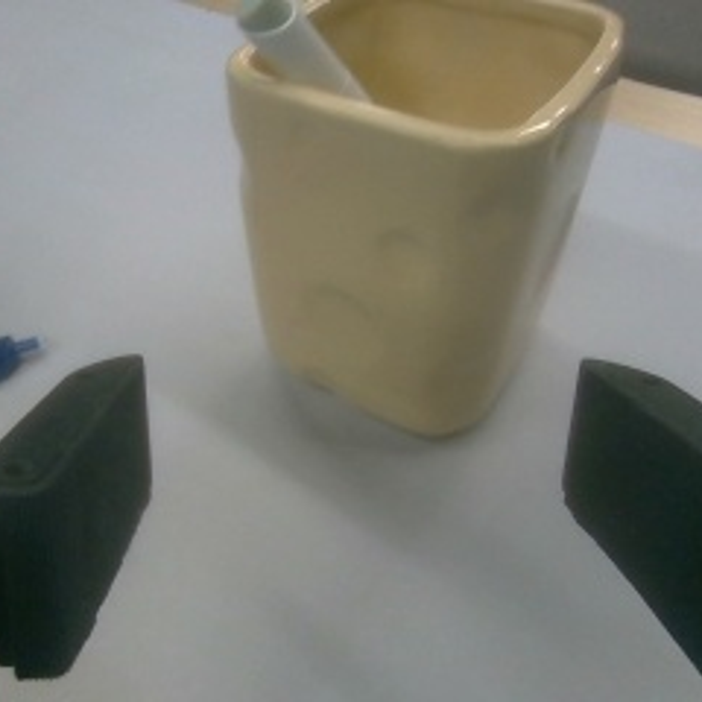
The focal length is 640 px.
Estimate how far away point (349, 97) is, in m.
0.153
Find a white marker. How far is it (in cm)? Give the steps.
Position in the image: (302, 45)
Endpoints: (277, 71), (322, 38)
Size in the image = √((322 − 277)² + (71 − 38)²) = 56 px
Actual size ≈ 1.2 cm
Depth = focal length × actual size ÷ size in the image = 640 × 1.2 ÷ 56 = 13.7 cm
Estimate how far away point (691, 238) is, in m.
0.274
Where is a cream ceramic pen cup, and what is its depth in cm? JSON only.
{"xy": [428, 206], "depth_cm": 14.0}
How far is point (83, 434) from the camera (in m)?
0.074
